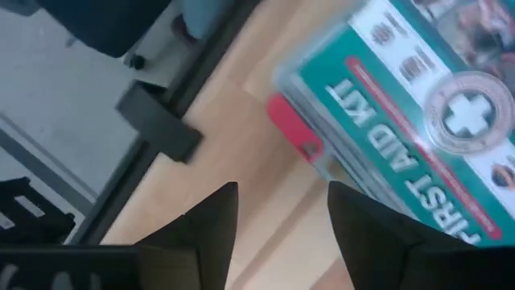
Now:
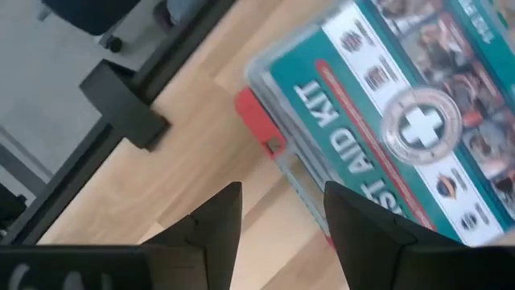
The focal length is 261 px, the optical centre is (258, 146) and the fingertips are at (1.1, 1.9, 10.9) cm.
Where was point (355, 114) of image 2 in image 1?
[392, 109]
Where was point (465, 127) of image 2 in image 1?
out of view
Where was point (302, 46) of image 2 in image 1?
[330, 45]
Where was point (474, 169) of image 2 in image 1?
out of view
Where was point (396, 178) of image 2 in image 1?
[444, 171]
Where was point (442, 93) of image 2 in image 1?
[488, 76]
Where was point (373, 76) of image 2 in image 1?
[409, 67]
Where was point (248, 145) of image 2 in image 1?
[282, 150]
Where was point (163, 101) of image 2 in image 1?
[194, 113]
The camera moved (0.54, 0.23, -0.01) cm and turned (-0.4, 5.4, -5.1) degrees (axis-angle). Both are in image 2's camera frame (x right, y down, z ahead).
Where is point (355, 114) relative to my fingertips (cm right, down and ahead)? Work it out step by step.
Same point in image 1: (392, 109)
Lens distortion: small, but the point shifts too little to triangulate reliably
Estimated depth ~ 12.4 cm
Right of the camera = (x - centre x) * depth / focal length = (355 - 258) * 12.4 / 261 = 4.6 cm
Down from the camera = (y - centre y) * depth / focal length = (114 - 146) * 12.4 / 261 = -1.5 cm
Offset = (right, down, depth) - fingertips = (4.6, -1.5, 12.4) - (1.1, 1.9, 10.9) = (3.5, -3.4, 1.5) cm
Between the fingers? no
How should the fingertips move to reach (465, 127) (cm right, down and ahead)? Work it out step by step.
Same point in image 1: out of view, so can't triangulate
Estimated depth ~ 12.2 cm
Right of the camera = (x - centre x) * depth / focal length = (465 - 258) * 12.2 / 261 = 9.7 cm
Down from the camera = (y - centre y) * depth / focal length = (127 - 146) * 12.2 / 261 = -0.9 cm
Offset = (right, down, depth) - fingertips = (9.7, -0.9, 12.2) - (1.1, 1.9, 10.9) = (8.6, -2.8, 1.3) cm
Between the fingers? no
